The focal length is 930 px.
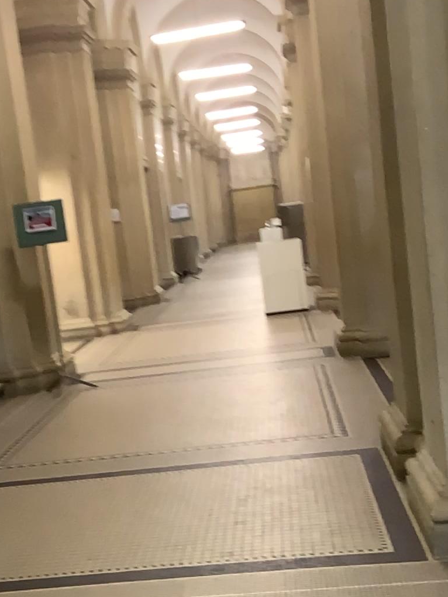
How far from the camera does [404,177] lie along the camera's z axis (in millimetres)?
3878

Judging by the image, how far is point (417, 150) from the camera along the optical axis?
12.3 feet

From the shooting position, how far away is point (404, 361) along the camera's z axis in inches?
167

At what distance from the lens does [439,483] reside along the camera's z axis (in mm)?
3866

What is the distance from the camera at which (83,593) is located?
375 cm

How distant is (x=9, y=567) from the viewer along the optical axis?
162 inches

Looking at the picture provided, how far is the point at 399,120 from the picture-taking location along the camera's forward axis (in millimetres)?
3831
